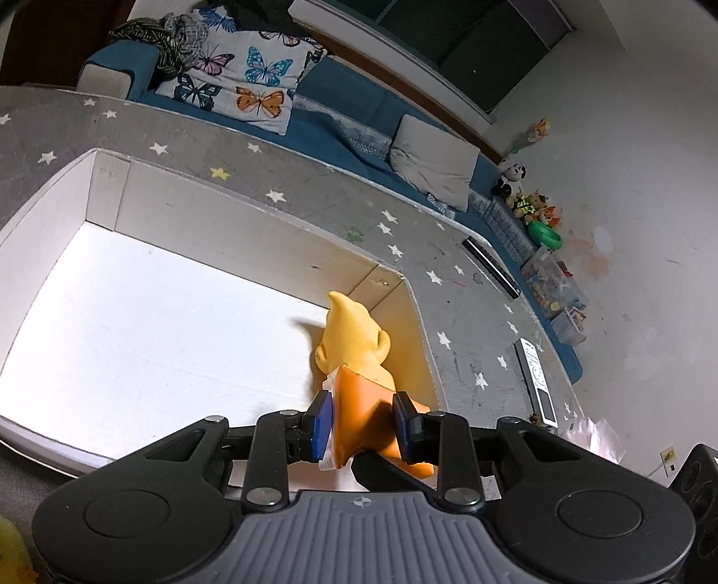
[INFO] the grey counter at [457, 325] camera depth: 43.9 cm
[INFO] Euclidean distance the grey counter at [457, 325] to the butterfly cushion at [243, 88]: 132.0 cm
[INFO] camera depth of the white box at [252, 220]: 23.7 cm
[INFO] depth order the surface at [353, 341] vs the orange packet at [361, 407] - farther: the surface at [353, 341]
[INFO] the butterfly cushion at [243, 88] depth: 117.7 cm
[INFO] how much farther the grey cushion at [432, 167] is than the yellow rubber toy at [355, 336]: 166.7 cm
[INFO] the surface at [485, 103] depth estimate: 262.4 cm
